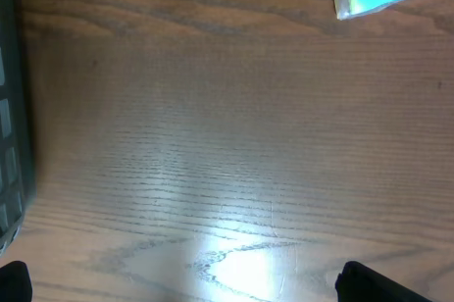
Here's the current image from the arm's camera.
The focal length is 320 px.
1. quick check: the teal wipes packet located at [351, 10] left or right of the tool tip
right
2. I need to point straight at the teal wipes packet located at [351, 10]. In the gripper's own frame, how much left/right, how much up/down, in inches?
4.4 inches right, 2.9 inches up
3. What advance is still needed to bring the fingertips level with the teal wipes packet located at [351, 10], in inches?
about 6.3 inches
